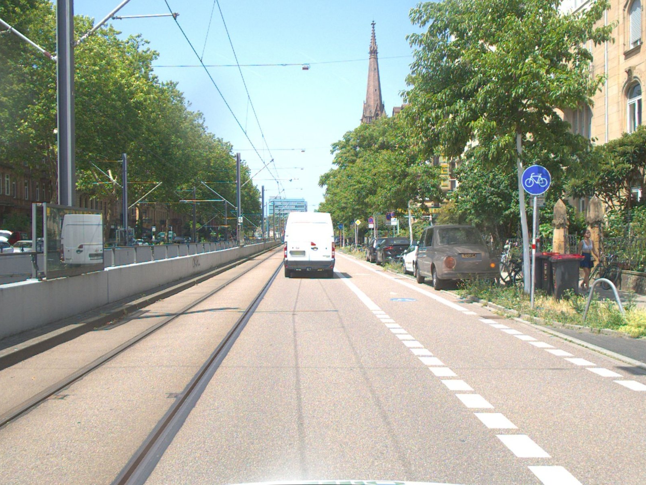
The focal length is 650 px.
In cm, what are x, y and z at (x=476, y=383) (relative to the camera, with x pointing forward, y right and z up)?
(728, 171, -149)

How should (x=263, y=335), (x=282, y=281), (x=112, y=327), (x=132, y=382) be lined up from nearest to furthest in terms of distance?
(x=132, y=382) → (x=263, y=335) → (x=112, y=327) → (x=282, y=281)

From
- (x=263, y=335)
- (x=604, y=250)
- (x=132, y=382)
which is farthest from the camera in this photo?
(x=604, y=250)

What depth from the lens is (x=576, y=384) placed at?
23.8 feet

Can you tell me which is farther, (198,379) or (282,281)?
(282,281)

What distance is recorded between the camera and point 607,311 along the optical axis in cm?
1218

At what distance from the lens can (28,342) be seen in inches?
359

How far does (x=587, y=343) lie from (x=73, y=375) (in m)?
7.50

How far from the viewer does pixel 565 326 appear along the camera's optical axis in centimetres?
1176

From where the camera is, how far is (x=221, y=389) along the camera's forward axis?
268 inches

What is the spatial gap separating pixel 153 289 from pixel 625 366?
511 inches

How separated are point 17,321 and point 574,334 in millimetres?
8824

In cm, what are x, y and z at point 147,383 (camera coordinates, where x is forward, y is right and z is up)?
(716, -193, -147)

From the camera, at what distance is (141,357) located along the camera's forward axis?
8683mm

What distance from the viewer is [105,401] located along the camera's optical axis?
6.36 m

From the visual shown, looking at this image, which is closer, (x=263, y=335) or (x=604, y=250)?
(x=263, y=335)

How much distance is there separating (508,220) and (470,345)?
19.5 meters

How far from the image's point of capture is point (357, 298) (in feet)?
57.4

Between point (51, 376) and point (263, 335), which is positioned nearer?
point (51, 376)

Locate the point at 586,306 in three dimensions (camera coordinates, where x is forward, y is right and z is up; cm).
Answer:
(1369, 551, -127)

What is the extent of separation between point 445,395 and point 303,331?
16.2 feet

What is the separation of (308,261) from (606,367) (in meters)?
17.3

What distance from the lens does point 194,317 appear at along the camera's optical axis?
1312 centimetres
